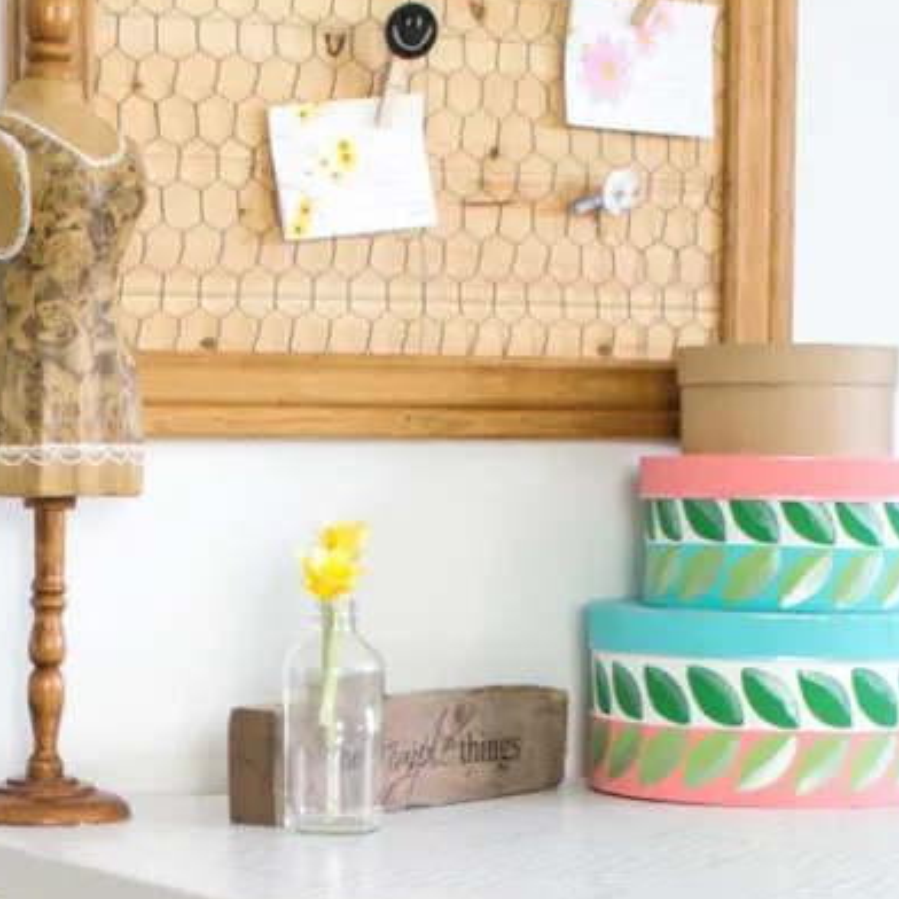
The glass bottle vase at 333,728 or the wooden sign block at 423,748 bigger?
wooden sign block

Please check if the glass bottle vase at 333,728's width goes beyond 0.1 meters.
no

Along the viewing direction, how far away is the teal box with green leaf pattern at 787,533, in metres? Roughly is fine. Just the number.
2.5

